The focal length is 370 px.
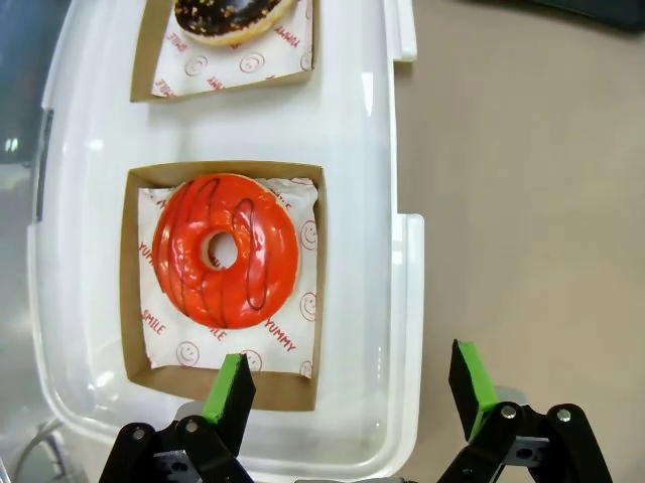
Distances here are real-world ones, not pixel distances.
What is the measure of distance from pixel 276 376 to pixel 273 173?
0.428ft

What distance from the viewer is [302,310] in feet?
0.746

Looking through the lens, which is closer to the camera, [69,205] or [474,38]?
[474,38]

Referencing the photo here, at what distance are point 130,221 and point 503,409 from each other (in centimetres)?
22.8

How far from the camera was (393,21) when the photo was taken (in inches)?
8.22

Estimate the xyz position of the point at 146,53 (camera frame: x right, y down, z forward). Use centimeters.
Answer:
(-13.0, -14.3, 22.2)

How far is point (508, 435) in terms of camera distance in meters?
0.078

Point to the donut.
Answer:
(267,253)

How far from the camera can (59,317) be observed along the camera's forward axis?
25.1 cm

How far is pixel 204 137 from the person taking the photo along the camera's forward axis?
239mm

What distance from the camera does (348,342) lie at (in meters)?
0.225

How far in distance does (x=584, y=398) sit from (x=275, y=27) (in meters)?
0.368

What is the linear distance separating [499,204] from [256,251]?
0.523ft

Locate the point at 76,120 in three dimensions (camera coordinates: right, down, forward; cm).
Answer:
(-21.3, -11.0, 25.2)

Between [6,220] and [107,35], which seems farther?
[107,35]

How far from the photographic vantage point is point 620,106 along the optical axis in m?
0.212

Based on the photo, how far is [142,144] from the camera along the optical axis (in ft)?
0.805
